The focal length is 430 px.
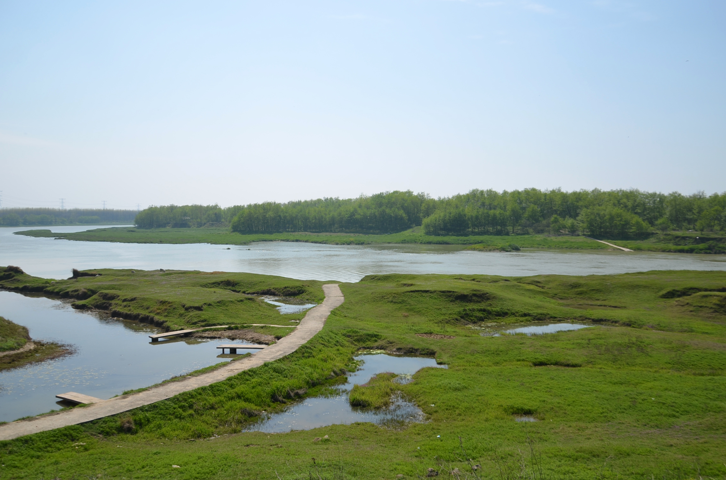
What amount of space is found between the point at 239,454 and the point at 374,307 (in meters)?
23.4

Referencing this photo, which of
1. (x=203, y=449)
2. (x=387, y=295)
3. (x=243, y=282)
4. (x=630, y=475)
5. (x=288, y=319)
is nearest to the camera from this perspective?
(x=630, y=475)

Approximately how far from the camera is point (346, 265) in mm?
73306

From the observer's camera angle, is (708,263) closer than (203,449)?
No

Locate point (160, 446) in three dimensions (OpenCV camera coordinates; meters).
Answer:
(-6.13, 6.29, 13.17)

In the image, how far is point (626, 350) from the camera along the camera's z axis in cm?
2327

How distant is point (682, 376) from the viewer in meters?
19.4

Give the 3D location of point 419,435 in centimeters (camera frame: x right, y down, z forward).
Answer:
(188, 652, 1444)

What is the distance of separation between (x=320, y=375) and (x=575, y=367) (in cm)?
1262

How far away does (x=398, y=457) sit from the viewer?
12.4 meters

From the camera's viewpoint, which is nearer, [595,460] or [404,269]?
[595,460]

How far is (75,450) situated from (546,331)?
27088 millimetres

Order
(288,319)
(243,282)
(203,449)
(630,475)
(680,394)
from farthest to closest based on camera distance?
(243,282)
(288,319)
(680,394)
(203,449)
(630,475)

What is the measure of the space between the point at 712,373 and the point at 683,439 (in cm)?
959

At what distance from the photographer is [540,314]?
110 feet

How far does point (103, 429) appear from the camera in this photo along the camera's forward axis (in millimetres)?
13569

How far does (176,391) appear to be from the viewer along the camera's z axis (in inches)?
645

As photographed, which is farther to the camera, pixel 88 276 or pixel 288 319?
pixel 88 276

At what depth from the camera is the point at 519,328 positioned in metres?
30.8

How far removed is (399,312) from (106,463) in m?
24.6

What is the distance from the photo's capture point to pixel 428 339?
27.2m

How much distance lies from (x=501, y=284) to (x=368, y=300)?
14.8 m

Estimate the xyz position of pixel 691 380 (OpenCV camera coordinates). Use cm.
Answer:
(1409, 605, 1862)
